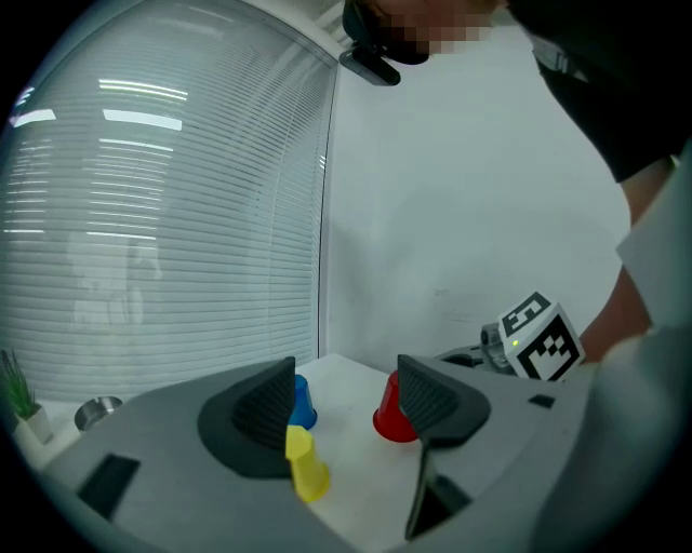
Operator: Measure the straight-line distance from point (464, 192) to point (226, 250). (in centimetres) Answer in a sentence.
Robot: I get 65.2 centimeters.
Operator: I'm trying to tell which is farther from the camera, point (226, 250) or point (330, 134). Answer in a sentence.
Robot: Point (330, 134) is further away.
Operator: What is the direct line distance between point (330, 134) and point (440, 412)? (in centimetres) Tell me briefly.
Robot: Somewhere around 87.2 centimeters.
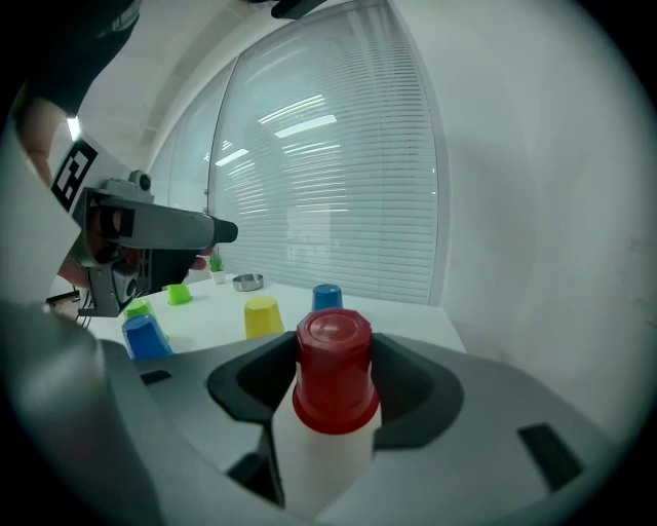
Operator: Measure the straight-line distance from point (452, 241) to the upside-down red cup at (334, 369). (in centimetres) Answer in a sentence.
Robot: I get 41.2 centimeters.
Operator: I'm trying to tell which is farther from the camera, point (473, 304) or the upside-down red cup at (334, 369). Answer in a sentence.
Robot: Point (473, 304) is further away.
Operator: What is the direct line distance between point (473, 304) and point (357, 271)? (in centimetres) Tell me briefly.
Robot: Somewhere around 34.2 centimeters.
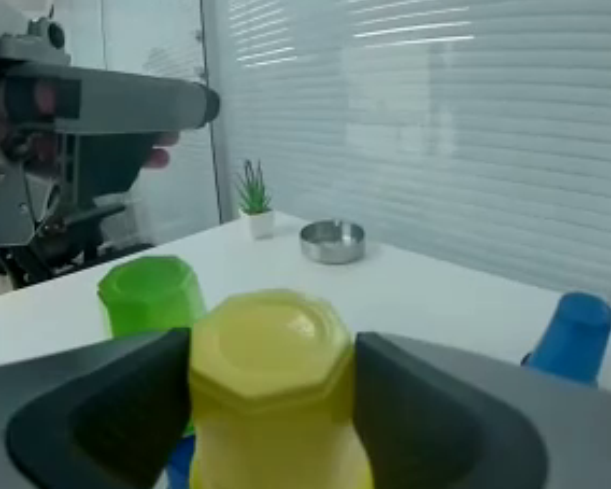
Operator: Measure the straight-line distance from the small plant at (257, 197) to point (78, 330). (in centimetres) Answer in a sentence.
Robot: I get 33.0 centimeters.
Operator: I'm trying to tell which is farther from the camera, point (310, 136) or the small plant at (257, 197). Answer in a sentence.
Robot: Point (310, 136) is further away.
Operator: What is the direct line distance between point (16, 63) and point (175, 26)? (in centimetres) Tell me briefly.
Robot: Somewhere around 87.8 centimeters.
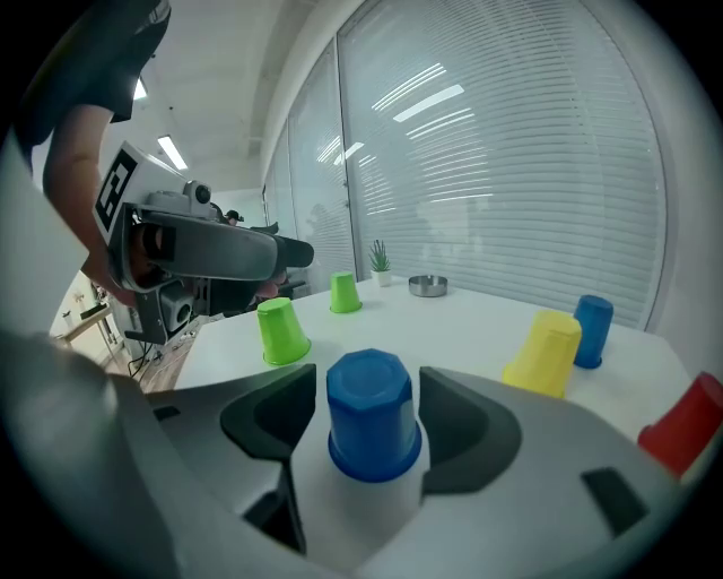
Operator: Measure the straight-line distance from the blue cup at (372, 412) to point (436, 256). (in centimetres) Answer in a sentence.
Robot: I get 52.8 centimeters.
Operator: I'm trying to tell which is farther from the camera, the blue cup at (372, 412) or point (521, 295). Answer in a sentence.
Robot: Point (521, 295) is further away.
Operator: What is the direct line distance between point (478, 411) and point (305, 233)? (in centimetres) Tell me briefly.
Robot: Somewhere around 153.5 centimeters.
